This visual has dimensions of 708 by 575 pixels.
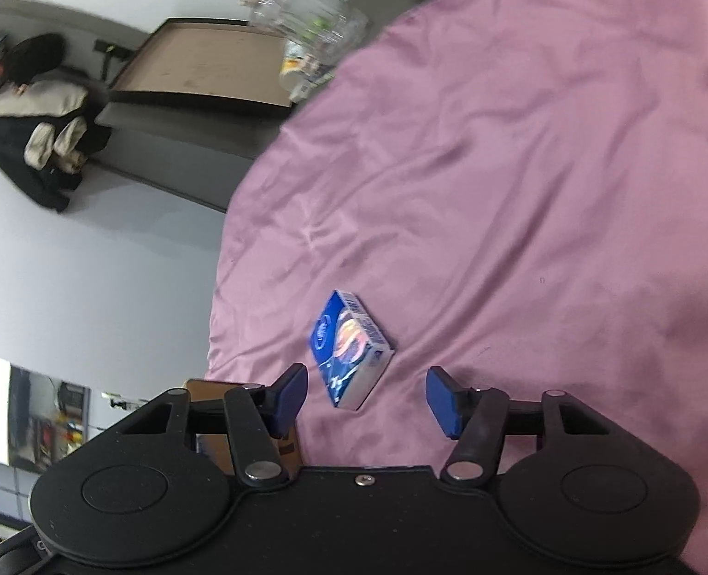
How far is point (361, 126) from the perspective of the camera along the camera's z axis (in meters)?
0.30

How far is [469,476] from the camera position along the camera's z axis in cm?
5.3

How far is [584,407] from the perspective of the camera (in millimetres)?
72

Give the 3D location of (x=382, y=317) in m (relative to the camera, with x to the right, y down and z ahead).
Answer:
(0.018, 0.019, 0.218)

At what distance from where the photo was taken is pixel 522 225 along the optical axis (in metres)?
0.15

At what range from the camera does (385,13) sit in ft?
1.33

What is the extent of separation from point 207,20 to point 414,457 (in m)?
1.01

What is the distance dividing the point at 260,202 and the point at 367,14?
1.265 ft

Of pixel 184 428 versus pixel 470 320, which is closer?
pixel 184 428

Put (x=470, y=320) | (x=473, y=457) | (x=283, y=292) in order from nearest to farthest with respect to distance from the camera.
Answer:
(x=473, y=457) < (x=470, y=320) < (x=283, y=292)

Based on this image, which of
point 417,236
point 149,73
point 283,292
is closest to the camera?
point 417,236

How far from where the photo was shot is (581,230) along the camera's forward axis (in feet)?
0.40

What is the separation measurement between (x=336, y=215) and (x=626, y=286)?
0.23 m

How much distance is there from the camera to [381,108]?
27.6 cm

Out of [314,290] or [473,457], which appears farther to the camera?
[314,290]

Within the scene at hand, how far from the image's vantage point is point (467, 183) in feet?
0.60

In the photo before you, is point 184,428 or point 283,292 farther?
point 283,292

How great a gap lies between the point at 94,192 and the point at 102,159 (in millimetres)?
150

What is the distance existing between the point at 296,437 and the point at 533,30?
35.1 cm

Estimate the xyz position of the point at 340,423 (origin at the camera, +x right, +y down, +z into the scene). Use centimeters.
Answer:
(-1.0, 9.4, 22.4)

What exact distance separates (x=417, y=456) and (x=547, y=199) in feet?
0.47

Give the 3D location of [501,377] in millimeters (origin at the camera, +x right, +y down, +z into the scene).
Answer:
(65, 40, 138)

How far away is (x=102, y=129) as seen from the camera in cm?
88.9
